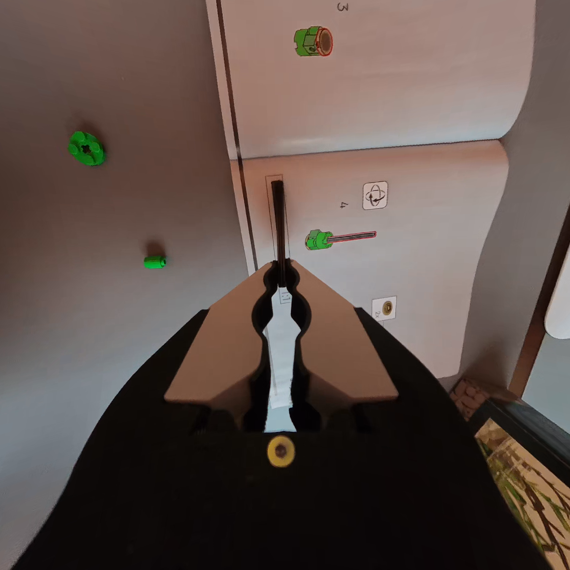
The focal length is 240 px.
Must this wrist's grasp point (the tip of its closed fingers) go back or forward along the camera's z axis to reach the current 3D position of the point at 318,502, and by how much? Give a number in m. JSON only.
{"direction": "back", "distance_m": 0.110}

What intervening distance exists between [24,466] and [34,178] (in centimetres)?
22.7

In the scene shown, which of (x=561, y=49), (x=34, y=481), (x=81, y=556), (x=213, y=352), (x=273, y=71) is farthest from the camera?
(x=34, y=481)

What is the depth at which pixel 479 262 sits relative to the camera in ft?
0.615

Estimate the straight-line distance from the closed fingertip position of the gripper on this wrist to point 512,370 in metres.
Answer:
0.254

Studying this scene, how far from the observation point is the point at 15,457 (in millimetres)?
190

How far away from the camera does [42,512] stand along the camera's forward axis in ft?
0.697

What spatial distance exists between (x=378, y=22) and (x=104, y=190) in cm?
17.5

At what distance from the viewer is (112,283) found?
15.7 centimetres

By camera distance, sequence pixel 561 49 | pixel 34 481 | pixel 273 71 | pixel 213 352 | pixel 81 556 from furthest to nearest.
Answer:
1. pixel 34 481
2. pixel 561 49
3. pixel 273 71
4. pixel 213 352
5. pixel 81 556

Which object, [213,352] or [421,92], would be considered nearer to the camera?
[213,352]

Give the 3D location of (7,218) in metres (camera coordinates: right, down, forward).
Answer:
(-0.159, -0.038, 0.137)

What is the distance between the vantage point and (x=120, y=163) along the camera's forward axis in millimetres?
136

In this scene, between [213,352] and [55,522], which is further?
[213,352]

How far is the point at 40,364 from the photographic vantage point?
0.552 feet

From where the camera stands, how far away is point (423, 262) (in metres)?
0.180

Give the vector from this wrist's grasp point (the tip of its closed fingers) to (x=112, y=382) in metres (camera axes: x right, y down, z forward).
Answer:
(-0.128, 0.086, 0.027)

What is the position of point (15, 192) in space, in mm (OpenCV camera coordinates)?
(-151, -52, 133)

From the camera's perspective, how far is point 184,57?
124 mm

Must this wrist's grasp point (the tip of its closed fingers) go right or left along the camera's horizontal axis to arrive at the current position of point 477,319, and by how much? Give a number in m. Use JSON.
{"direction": "right", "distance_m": 0.167}

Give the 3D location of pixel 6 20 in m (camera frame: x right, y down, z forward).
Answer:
(-0.129, -0.123, 0.111)

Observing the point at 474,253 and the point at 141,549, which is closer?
the point at 141,549

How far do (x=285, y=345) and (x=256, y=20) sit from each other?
0.635ft

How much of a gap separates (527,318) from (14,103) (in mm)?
384

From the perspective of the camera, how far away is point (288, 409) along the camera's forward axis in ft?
0.696

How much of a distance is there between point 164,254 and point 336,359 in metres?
0.131

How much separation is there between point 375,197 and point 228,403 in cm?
14.7
